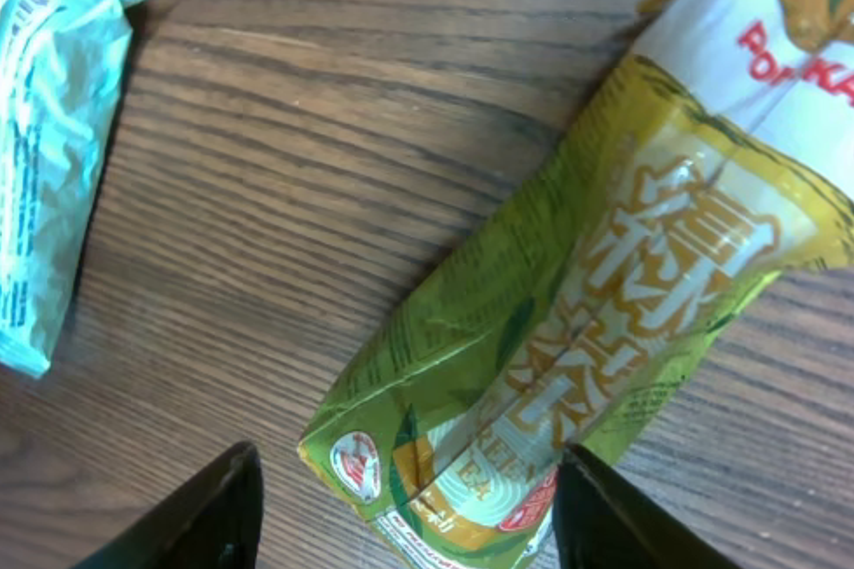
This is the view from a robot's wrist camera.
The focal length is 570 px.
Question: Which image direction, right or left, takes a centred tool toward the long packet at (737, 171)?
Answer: right

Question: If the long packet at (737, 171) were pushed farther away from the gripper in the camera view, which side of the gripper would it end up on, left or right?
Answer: right

